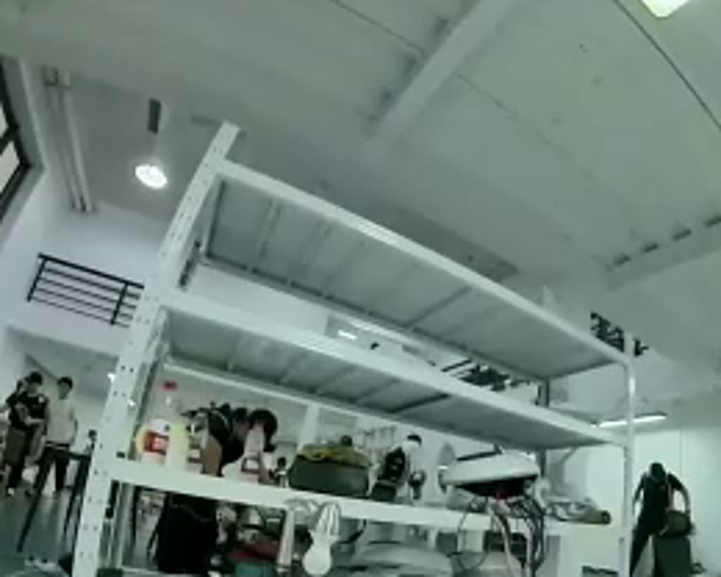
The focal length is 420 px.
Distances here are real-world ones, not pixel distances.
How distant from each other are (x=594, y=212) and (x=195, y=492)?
2.56 m

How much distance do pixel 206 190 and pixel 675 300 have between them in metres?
3.38

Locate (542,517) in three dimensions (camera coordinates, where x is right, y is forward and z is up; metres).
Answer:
(0.606, 1.180, -0.768)

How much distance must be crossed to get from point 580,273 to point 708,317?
4.974ft

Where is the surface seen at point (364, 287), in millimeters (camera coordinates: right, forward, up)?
(16, 1735, 7)

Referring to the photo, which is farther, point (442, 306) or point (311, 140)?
point (311, 140)

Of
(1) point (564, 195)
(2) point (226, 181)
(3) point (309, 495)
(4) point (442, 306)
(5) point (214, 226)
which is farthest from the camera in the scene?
(1) point (564, 195)

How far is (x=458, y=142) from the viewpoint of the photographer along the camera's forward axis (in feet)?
7.42

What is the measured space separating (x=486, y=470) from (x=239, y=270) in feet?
4.03

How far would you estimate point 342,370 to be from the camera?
4.430 feet

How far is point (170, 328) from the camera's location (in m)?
1.26

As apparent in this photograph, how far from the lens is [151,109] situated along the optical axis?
16.110ft

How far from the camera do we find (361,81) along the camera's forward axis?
209.1cm

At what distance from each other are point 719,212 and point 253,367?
8.752ft

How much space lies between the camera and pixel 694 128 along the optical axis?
5.536 ft

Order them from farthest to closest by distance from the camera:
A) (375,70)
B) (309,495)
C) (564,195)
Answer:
(564,195)
(375,70)
(309,495)

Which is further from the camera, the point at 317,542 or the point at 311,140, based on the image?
the point at 311,140

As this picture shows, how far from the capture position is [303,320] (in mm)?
5623

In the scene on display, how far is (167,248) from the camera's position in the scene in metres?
1.08

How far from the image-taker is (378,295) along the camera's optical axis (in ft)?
5.84

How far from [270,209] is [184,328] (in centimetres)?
44.8

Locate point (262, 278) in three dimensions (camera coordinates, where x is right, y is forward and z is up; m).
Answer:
(-0.399, 1.776, 0.045)

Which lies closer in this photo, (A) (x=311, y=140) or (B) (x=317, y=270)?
(B) (x=317, y=270)
